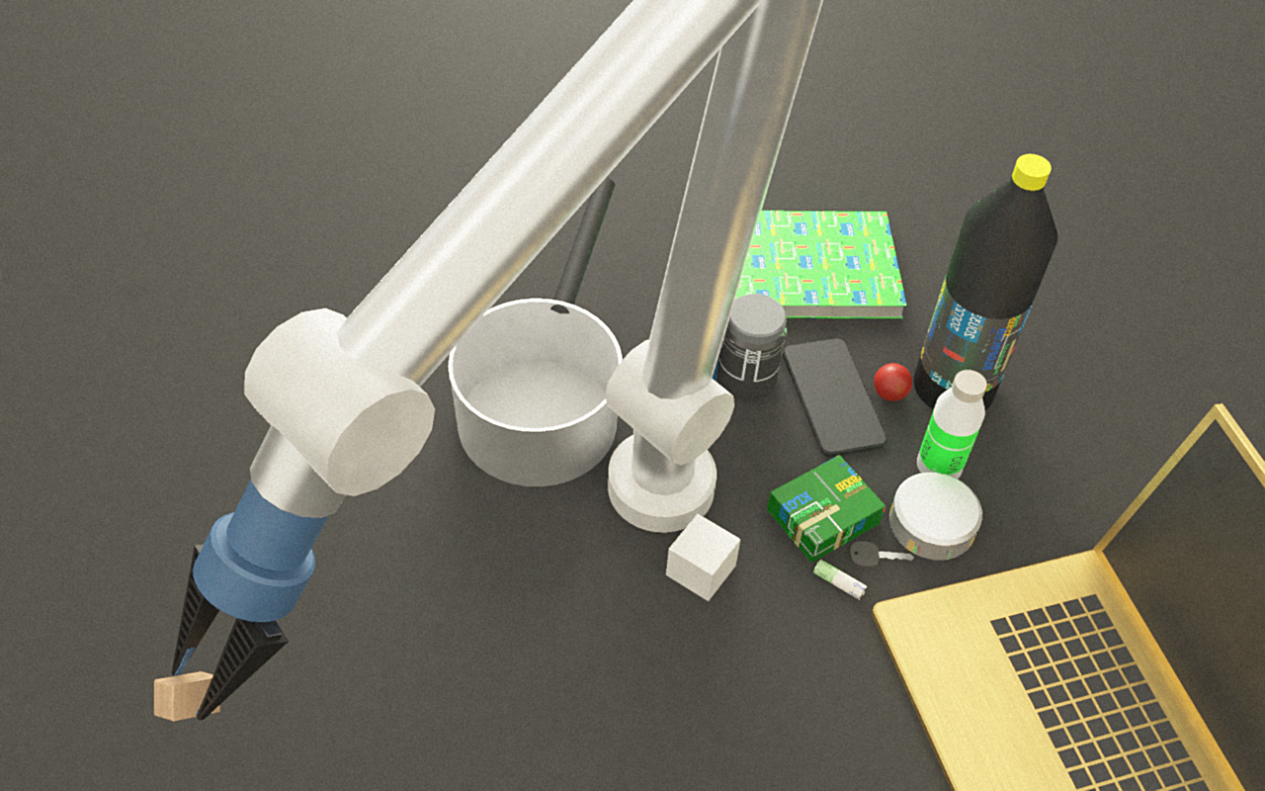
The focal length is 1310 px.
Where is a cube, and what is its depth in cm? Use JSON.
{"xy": [703, 557], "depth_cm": 120.6}
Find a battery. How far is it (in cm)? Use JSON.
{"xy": [840, 579], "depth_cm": 123.7}
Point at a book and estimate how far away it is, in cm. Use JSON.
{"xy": [825, 265], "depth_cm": 148.7}
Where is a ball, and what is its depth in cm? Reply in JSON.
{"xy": [892, 382], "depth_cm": 136.4}
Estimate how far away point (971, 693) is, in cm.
116.9
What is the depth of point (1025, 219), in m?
1.19
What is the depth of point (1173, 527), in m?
1.17
